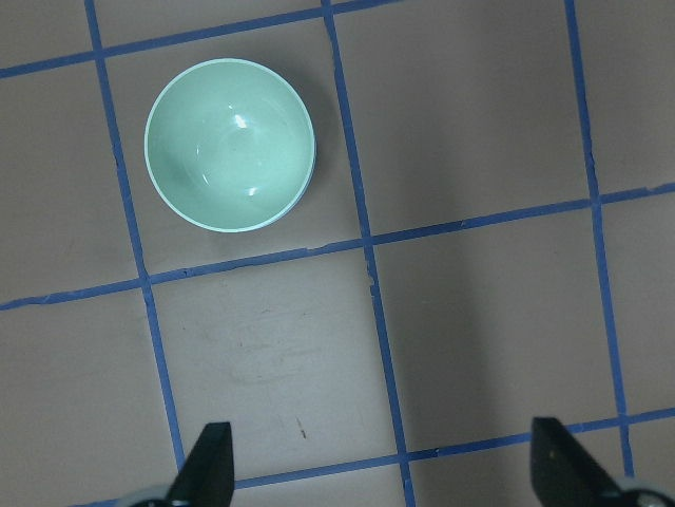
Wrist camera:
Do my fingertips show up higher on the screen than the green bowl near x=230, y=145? no
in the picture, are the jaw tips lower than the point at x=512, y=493 no
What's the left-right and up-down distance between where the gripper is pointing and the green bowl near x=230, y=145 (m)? left by 0.127 meters, up by 0.130 meters
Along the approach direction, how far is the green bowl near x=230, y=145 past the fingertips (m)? 0.354 meters
